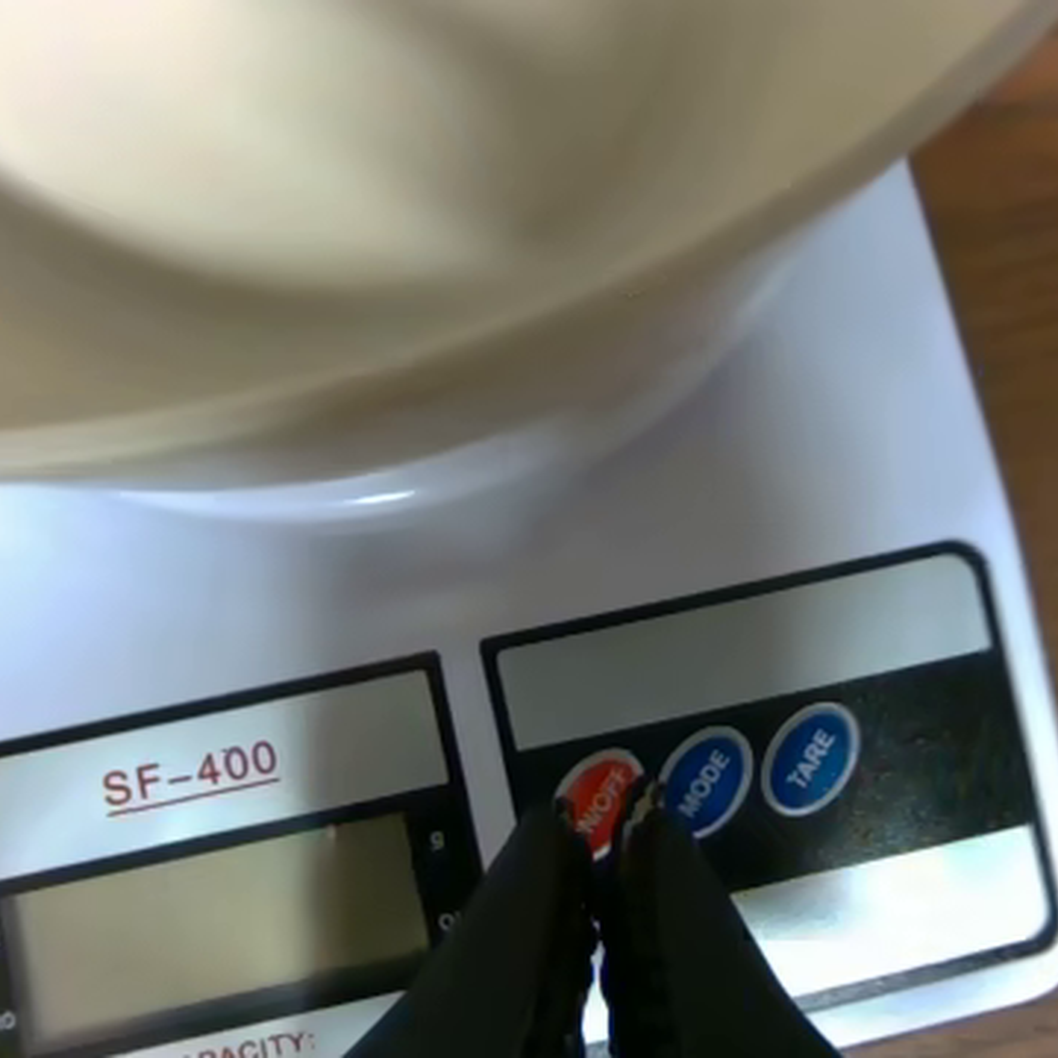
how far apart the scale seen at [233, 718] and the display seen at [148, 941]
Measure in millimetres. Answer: around 30 millimetres
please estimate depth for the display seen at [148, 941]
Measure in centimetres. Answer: around 12.0 centimetres
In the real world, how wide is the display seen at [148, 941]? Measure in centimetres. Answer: around 1.9 centimetres
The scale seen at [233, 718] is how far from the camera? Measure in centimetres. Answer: around 12.2 centimetres
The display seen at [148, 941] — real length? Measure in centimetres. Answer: around 5.1 centimetres
